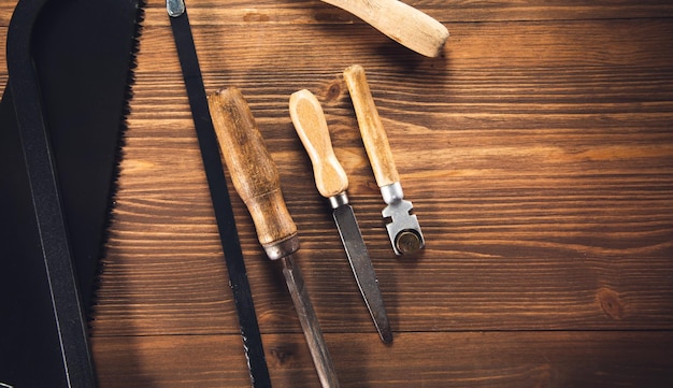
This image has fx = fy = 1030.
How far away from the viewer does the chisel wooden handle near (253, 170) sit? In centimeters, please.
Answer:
I'd say 74.3 centimeters.
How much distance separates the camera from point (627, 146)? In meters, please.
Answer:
Approximately 0.795 meters.
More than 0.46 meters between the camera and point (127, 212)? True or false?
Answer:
True.
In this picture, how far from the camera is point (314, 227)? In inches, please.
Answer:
I'd say 31.3 inches.
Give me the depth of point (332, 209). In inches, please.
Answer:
Maybe 31.0 inches.
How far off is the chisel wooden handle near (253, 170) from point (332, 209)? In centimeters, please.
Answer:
It comes to 7.8 centimeters.
